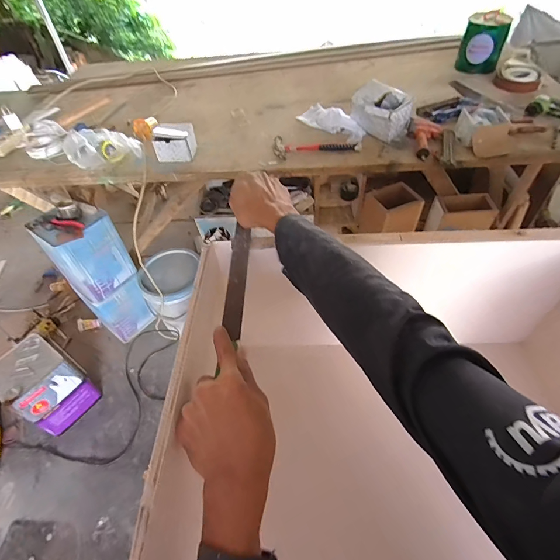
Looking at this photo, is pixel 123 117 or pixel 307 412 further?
pixel 123 117

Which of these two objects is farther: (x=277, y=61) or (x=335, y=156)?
(x=277, y=61)

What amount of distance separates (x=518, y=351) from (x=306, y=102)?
1299 mm

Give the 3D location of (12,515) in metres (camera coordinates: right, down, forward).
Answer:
(-0.990, 0.873, 1.259)

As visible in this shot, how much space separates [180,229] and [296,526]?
5.997 ft

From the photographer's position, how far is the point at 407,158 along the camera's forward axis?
119.5cm

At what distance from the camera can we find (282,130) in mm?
1409

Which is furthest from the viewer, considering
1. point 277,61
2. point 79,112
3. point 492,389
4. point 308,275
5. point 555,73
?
point 555,73

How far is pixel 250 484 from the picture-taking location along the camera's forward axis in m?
0.290

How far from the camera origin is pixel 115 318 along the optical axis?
5.160 feet

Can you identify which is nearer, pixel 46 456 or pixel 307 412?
pixel 307 412

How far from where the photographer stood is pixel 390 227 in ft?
4.105

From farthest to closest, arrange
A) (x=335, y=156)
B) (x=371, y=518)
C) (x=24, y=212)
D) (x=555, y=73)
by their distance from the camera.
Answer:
1. (x=24, y=212)
2. (x=555, y=73)
3. (x=335, y=156)
4. (x=371, y=518)

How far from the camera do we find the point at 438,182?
139.5 centimetres

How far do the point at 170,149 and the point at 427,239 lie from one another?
102.9 cm

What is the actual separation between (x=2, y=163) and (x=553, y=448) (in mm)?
1652

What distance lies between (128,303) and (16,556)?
3.135 ft

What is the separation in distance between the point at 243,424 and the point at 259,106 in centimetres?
149.9

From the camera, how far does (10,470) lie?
4.448ft

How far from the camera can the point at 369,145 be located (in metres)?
1.257

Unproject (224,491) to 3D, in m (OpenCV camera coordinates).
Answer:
(-0.046, 0.175, 0.281)

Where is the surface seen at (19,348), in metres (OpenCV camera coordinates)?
(-0.992, 0.260, 1.296)

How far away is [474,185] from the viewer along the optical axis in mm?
1757
